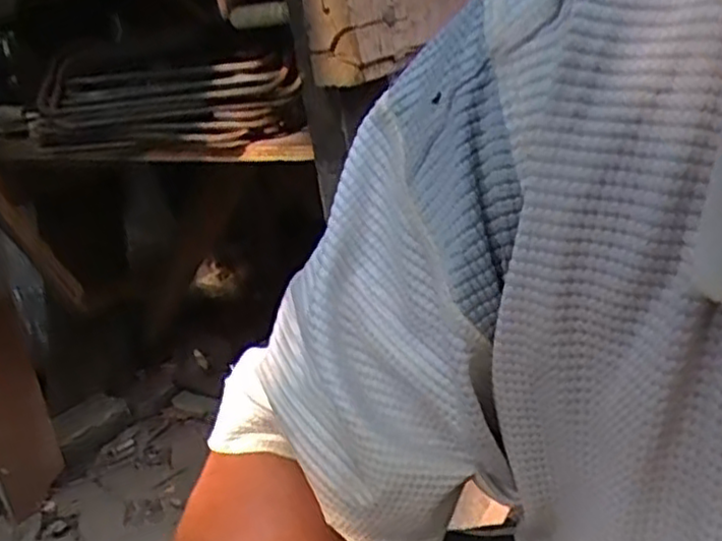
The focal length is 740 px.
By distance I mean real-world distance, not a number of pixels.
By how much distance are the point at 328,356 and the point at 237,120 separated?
42.3 centimetres

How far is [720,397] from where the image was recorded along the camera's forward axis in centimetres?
19.2

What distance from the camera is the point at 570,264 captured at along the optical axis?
8.58 inches

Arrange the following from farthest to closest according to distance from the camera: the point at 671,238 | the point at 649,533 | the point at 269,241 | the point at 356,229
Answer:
1. the point at 269,241
2. the point at 356,229
3. the point at 649,533
4. the point at 671,238

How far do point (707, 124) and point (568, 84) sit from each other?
1.49 inches

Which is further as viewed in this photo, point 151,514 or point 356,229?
point 151,514

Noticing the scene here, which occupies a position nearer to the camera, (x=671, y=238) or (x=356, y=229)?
(x=671, y=238)

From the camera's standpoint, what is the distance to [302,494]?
30.6cm

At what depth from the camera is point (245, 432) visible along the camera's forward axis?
32.4cm

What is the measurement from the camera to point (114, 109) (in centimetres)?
65.0

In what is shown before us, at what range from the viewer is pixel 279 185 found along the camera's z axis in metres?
1.113

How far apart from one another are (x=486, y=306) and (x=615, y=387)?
0.153 ft

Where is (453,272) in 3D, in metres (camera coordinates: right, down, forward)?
(0.030, 0.000, 0.241)

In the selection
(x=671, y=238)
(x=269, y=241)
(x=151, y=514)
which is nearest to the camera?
(x=671, y=238)

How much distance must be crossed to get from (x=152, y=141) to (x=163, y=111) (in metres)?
0.034

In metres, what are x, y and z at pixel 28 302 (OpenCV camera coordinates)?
(-0.452, 0.044, 1.008)

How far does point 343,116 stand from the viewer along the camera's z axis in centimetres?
46.8

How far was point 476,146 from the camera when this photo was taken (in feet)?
0.770

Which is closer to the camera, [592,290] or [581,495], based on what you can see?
[592,290]

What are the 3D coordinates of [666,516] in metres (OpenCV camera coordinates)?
(0.090, 0.073, 0.219)

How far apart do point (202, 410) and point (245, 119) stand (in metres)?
0.522

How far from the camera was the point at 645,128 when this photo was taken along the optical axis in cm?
20.1

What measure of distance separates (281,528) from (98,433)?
30.11 inches
